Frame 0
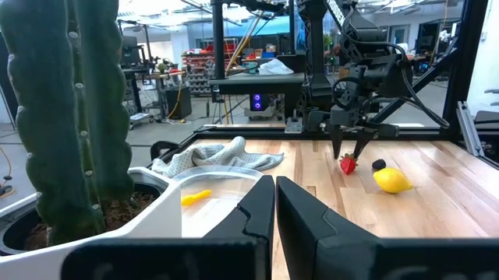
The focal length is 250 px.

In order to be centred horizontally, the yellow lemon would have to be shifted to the left.
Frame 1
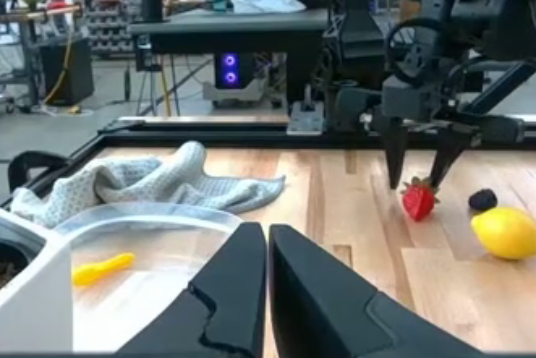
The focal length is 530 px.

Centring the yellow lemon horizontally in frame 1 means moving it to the left.
